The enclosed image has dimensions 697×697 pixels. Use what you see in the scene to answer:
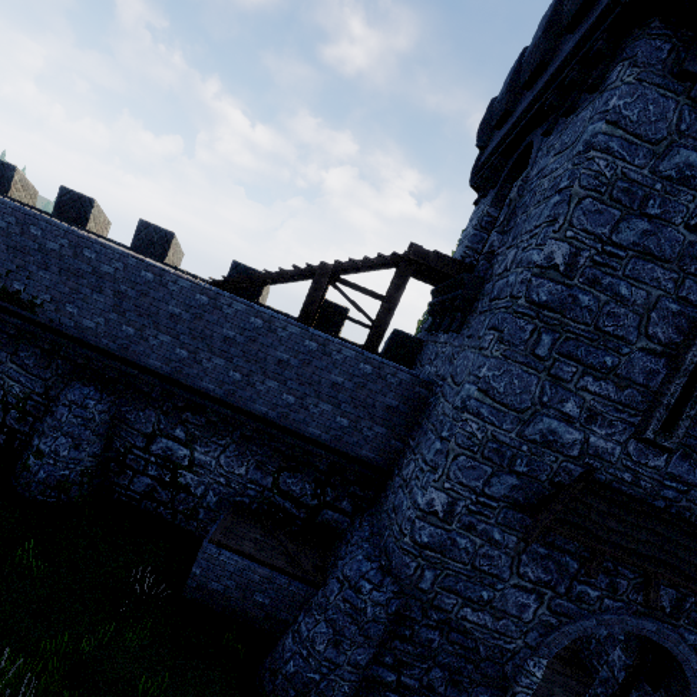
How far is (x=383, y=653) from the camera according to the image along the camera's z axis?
8.51m

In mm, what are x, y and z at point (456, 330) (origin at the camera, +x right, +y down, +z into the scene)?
(2566, -374, 11382)

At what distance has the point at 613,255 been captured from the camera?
8.50 metres

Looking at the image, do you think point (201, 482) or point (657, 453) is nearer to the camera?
point (657, 453)

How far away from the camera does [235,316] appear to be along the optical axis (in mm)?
11623

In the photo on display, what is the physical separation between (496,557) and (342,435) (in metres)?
4.62

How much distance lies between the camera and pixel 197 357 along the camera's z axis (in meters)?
11.7

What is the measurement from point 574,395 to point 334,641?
6392 mm

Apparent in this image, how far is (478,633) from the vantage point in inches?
345

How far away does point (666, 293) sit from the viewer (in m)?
8.52

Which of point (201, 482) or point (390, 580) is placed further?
point (201, 482)

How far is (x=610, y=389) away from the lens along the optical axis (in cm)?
859

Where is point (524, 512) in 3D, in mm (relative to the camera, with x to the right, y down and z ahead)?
(3199, 3048, 8446)

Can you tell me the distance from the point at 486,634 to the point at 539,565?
1.73m

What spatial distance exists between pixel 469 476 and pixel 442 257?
5.75 m

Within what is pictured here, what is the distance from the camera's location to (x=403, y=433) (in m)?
11.7

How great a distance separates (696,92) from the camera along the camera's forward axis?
8408mm

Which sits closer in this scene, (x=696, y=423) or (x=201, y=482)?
(x=696, y=423)

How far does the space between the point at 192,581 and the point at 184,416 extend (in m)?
4.29

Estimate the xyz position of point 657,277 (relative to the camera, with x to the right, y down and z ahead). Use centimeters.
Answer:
(530, -117, 852)

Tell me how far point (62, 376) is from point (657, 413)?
13.9 meters
